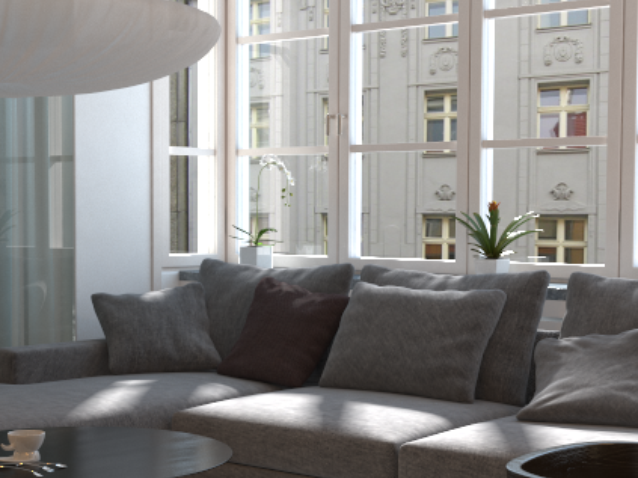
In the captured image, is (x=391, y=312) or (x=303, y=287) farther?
(x=303, y=287)

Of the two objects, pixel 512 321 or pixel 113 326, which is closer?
pixel 512 321

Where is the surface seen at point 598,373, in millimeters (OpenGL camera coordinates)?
(874, -422, -4182)

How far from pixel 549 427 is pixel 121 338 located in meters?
1.97

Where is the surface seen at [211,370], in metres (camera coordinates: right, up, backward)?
(-0.44, -0.54, -5.48)

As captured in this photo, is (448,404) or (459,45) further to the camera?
(459,45)

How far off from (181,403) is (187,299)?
916 mm

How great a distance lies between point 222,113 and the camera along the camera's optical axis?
6429mm

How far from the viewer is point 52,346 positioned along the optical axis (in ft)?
17.1

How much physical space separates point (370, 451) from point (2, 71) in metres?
1.55

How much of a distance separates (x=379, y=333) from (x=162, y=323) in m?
1.01

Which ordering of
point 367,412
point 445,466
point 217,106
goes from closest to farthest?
point 445,466, point 367,412, point 217,106

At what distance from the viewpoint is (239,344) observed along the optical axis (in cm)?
524

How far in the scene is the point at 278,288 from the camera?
5.31 metres

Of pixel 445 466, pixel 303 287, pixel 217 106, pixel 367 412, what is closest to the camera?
pixel 445 466

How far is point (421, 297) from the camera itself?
4836mm

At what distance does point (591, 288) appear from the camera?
456 cm

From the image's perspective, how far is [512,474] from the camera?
2.17 metres

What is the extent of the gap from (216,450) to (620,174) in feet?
7.80

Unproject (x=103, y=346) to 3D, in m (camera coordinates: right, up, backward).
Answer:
(-0.88, -0.44, -5.38)

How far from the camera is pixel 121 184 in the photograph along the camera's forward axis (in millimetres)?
5934

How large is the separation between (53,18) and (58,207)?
2.41 m

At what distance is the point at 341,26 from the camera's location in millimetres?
5995
